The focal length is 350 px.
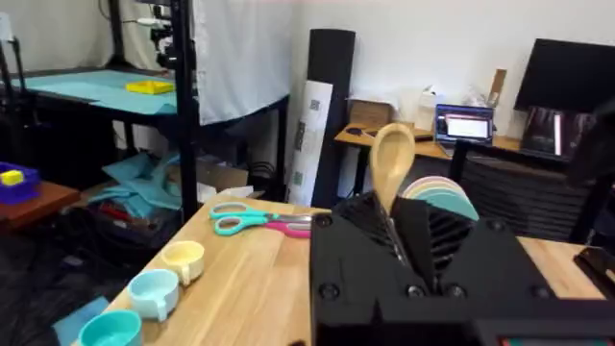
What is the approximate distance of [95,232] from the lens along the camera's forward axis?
1.754 m

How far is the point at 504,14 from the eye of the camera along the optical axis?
6.153 ft

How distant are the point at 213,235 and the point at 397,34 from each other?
186.6cm

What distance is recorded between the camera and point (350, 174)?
7.816ft

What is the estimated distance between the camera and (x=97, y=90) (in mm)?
1671

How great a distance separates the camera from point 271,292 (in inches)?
18.88

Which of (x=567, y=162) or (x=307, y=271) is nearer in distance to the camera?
(x=307, y=271)

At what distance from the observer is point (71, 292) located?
161.4cm

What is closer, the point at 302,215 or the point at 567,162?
the point at 302,215

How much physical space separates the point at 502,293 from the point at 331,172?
2.142m

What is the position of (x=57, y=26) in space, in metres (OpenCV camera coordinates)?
(-1.504, -0.912, 2.125)

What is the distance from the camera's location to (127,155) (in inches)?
101.66

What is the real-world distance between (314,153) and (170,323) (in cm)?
179.1

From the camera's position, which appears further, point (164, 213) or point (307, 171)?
point (307, 171)

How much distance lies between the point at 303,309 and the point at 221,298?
0.356 feet

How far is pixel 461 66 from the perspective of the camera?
2017 millimetres

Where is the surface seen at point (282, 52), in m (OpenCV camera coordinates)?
(-0.134, -0.734, 2.071)

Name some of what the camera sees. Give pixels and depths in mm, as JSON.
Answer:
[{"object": "wooden spoon", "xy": [393, 159], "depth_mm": 194}]
